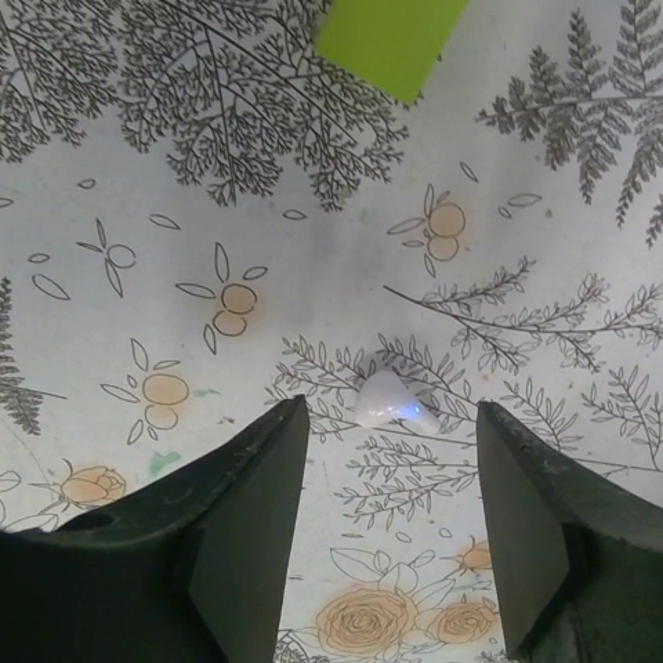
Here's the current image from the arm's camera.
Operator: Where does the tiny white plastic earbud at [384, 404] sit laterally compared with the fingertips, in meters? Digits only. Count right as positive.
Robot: -0.002
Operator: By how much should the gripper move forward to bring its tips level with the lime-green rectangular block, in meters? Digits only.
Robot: 0.051
